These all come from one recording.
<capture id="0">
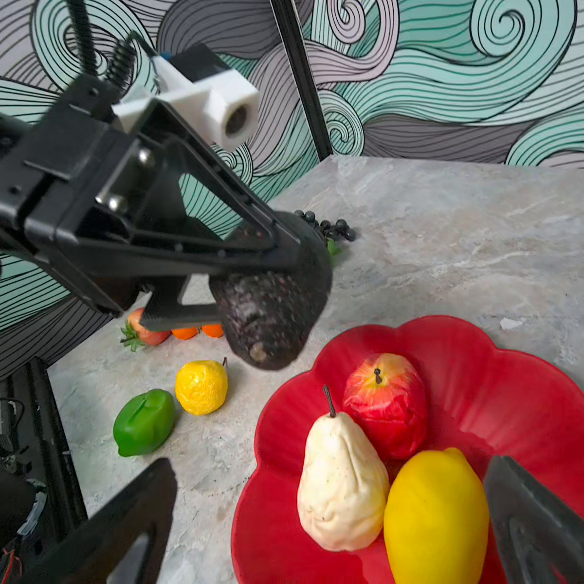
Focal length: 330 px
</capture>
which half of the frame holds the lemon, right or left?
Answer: Left.
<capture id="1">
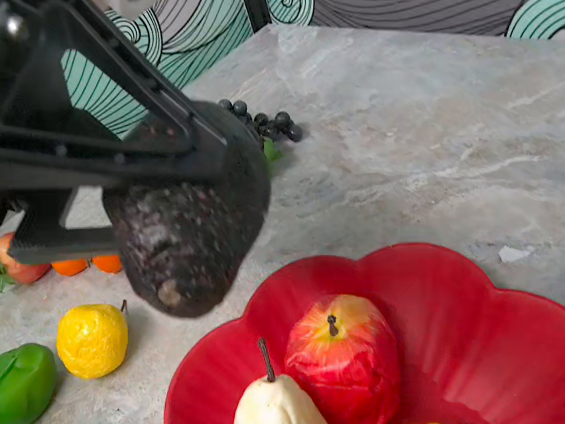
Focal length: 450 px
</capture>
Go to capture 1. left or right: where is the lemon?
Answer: Left.
